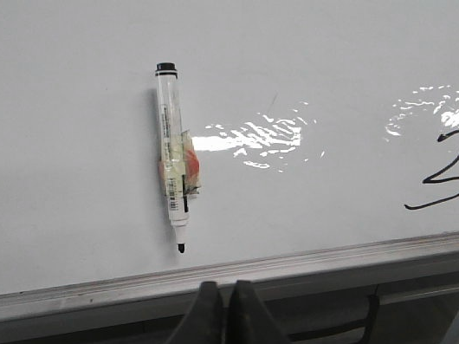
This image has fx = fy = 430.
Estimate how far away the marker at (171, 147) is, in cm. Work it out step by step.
Physical size ~ 13.6 cm
Edge pixels: (164, 62), (181, 252)
Apparent size = sqrt((181 - 164)**2 + (252 - 62)**2) = 191 px
Depth = focal length * physical size / apparent size = 430 * 13.6 / 191 = 30.6 cm
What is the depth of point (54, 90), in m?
0.309
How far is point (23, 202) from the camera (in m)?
0.308
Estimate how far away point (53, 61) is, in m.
0.309
